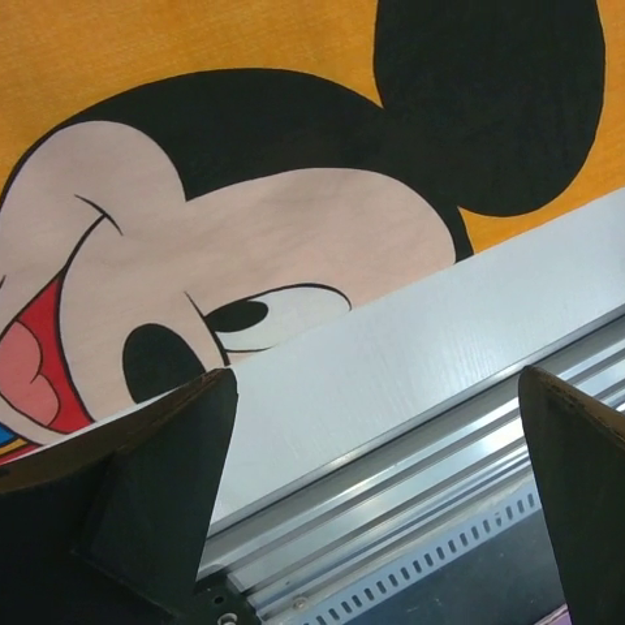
1. How far ahead of your fingertips is the black ear at 498,78, counting only the way the gripper faces?
(A) 18.9 centimeters
(B) 46.4 centimeters
(C) 72.7 centimeters
(D) 29.7 centimeters
(A) 18.9 centimeters
2. Operator question: is the black ear at 498,78 on the right of the gripper?
(A) Yes
(B) No
(A) Yes
